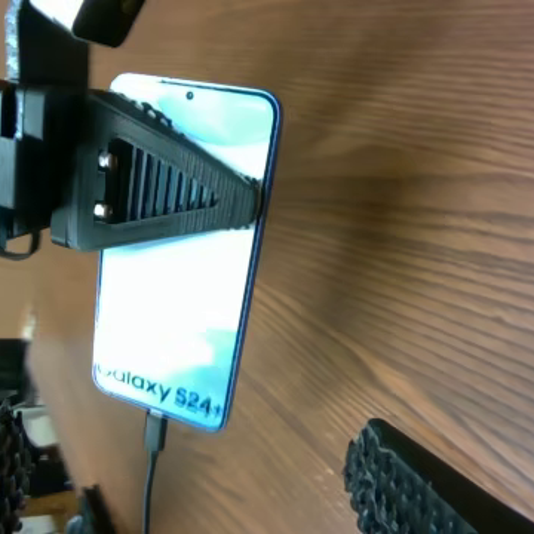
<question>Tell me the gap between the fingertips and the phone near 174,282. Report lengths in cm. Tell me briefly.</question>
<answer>About 12.1 cm from the phone near 174,282.</answer>
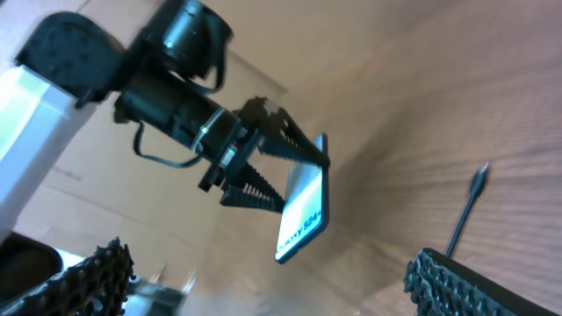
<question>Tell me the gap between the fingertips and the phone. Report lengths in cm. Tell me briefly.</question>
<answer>About 16.1 cm from the phone.</answer>
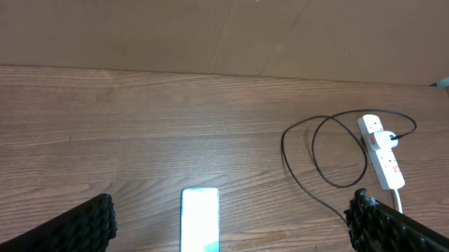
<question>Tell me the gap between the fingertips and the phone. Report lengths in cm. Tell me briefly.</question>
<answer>About 38.7 cm from the phone.</answer>
